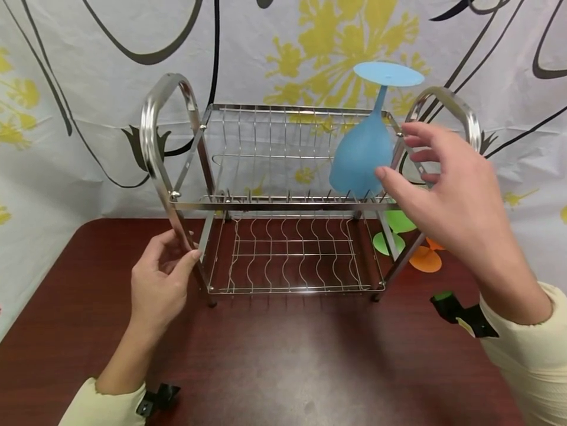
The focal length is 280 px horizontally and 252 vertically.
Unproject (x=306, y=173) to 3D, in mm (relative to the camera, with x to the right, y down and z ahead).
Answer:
(49, -90, 575)

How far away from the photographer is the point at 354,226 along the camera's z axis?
0.667 metres

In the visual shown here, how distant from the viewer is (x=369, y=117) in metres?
0.335

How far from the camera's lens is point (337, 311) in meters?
0.528

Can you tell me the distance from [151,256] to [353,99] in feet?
1.288

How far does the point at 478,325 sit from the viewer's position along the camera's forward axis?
243 mm

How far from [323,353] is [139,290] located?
31.6 cm

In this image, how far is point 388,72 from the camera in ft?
0.975

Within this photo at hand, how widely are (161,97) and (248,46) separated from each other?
0.608 feet

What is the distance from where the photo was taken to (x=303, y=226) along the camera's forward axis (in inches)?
24.83

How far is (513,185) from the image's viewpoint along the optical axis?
0.590 metres

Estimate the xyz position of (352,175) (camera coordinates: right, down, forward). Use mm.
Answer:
(92, -55, 366)

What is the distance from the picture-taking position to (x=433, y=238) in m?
0.219

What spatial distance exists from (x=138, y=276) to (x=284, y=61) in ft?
1.223

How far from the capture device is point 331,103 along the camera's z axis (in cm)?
46.0

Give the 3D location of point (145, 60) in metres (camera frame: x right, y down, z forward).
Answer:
(-0.182, -0.225, 0.389)

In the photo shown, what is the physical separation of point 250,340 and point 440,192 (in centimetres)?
41.5
